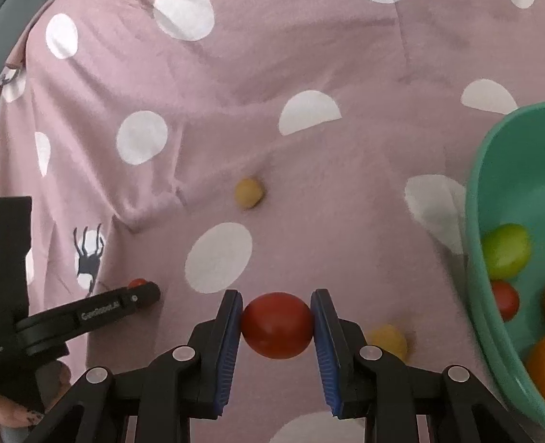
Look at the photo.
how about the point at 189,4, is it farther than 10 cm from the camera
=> Yes.
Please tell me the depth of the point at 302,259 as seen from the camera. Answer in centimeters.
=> 22.1 cm.
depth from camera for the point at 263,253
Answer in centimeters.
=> 24.0 cm.
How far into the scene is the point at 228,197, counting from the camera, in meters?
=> 0.288 m.
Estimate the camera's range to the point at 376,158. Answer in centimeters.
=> 20.8 cm.
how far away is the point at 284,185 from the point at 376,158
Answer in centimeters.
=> 9.2 cm.
